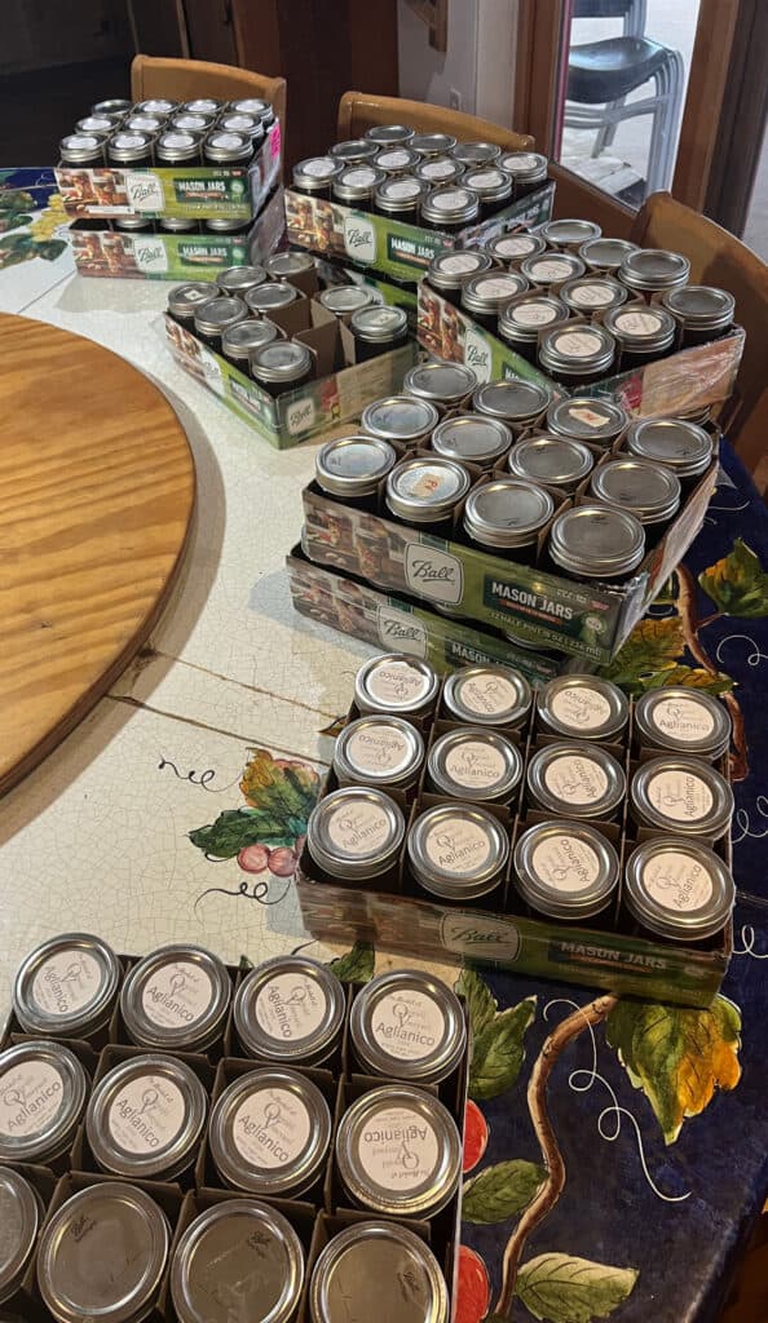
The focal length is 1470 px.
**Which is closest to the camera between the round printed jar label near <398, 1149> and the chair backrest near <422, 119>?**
the round printed jar label

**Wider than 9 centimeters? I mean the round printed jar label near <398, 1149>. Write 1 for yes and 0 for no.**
0

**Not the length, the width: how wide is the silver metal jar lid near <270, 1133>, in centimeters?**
roughly 7.0 centimeters

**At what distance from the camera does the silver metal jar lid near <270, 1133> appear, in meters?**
roughly 0.862 meters

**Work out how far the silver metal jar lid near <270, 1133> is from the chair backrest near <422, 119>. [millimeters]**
roughly 1537 millimeters

